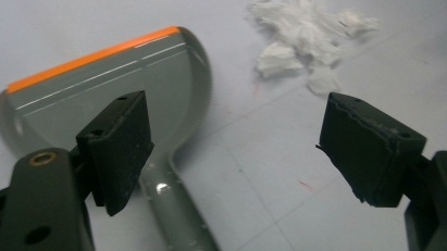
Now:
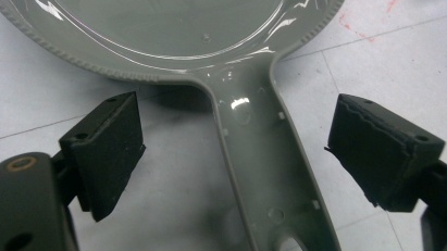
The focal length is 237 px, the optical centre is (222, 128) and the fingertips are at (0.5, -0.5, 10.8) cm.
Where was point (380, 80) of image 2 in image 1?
[256, 140]
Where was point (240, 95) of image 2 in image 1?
[162, 180]
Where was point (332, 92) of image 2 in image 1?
[227, 155]
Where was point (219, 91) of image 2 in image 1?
[146, 177]
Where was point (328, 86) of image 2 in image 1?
[224, 151]
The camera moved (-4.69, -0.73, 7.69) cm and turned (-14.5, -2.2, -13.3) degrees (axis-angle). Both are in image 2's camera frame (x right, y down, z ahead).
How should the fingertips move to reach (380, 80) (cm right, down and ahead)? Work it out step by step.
In image 1: (256, 140)
Lens distortion: small
Corrected for the turn = (256, 140) rotated by (14.5, 2.2, 13.3) degrees = (269, 89)
Parallax in x = 269 - 380 = -111 px
Pixels from centre = 269 - 222 = 47 px
Depth = (focal length * move right - pixels from centre * move ahead) / parallax = (237 * (-4.69) - 47 * 7.69) / (-111) = (-1111.53 - 361.43) / (-111) = -1472.96 / (-111) = 13.3 cm
Right of the camera = (x - centre x) * depth / focal length = (380 - 222) * 13.3 / 237 = 8.9 cm
Down from the camera = (y - centre y) * depth / focal length = (80 - 128) * 13.3 / 237 = -2.7 cm
From the fingertips = (right, down, depth) - fingertips = (8.9, -2.7, 13.3) - (0.5, -0.5, 10.8) = (8.4, -2.2, 2.5) cm
Is that point where the fingertips would close? no
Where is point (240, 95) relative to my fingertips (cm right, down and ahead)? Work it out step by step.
In image 1: (162, 180)
Lens distortion: small
Corrected for the turn = (162, 180) rotated by (14.5, 2.2, 13.3) degrees = (169, 106)
Parallax in x = 169 - 240 = -71 px
Pixels from centre = 169 - 222 = -53 px
Depth = (focal length * move right - pixels from centre * move ahead) / parallax = (237 * (-4.69) - (-53) * 7.69) / (-71) = (-1111.53 - (-407.57)) / (-71) = -703.96 / (-71) = 9.9 cm
Right of the camera = (x - centre x) * depth / focal length = (240 - 222) * 9.9 / 237 = 0.8 cm
Down from the camera = (y - centre y) * depth / focal length = (95 - 128) * 9.9 / 237 = -1.4 cm
From the fingertips = (right, down, depth) - fingertips = (0.8, -1.4, 9.9) - (0.5, -0.5, 10.8) = (0.3, -0.9, -0.9) cm
Is that point where the fingertips would close? maybe
